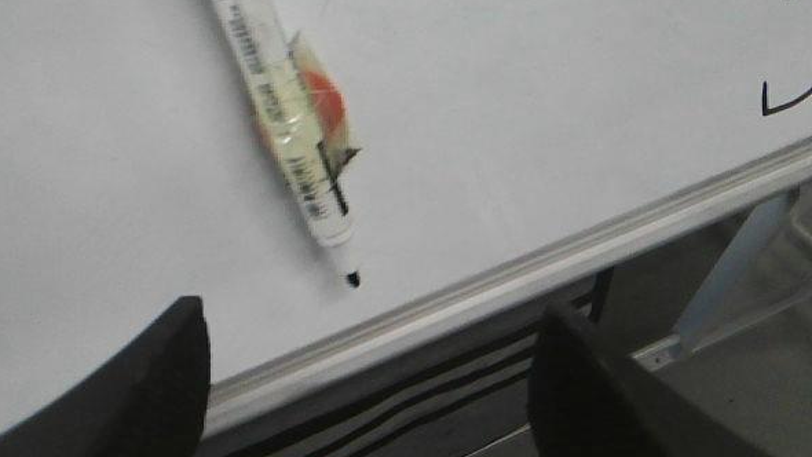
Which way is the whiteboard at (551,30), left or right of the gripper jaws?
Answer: right
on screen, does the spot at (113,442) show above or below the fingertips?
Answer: below
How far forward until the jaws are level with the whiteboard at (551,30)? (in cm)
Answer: 14.6 cm
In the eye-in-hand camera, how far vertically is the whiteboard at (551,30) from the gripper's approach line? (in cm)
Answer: 2.8 cm up
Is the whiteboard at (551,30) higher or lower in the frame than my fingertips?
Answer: higher
